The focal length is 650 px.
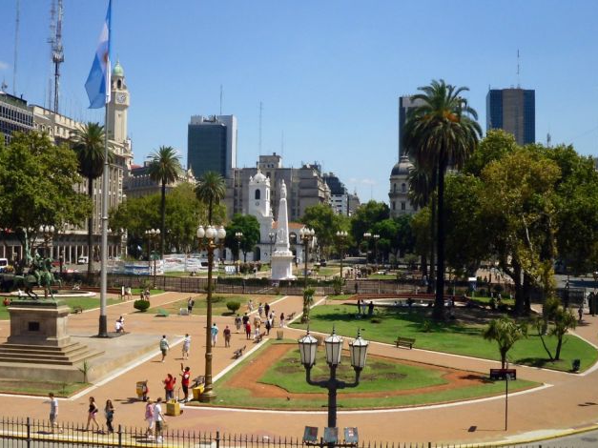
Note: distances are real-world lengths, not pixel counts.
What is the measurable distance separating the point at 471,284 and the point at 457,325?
2420 centimetres

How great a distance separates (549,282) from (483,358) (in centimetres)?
1216

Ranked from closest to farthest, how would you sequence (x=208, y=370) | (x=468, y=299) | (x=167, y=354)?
(x=208, y=370) → (x=167, y=354) → (x=468, y=299)

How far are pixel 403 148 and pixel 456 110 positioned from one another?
496cm

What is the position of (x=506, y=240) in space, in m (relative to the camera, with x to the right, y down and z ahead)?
(15.46, 1.24, 48.07)

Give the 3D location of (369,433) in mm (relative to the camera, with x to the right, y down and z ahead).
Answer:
(2237, 6635, 20486)

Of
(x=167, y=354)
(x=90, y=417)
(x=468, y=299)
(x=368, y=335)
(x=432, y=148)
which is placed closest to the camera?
(x=90, y=417)

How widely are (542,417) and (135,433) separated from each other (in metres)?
14.0

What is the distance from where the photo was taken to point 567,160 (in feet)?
177

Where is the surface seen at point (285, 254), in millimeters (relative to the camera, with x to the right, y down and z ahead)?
(-1589, 3578, 76936)

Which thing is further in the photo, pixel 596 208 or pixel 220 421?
pixel 596 208

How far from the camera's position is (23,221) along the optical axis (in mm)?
62199

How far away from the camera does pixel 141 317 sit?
4793 centimetres

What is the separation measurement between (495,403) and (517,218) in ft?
80.9

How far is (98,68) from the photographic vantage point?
117 ft

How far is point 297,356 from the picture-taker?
33.5m

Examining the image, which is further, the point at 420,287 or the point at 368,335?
the point at 420,287

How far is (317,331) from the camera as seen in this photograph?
1633 inches

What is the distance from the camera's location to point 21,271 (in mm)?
40956

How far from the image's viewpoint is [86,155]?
2964 inches

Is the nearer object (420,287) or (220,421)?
(220,421)

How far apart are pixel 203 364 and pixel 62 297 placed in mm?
32754

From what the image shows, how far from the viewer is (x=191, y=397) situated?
24903 mm
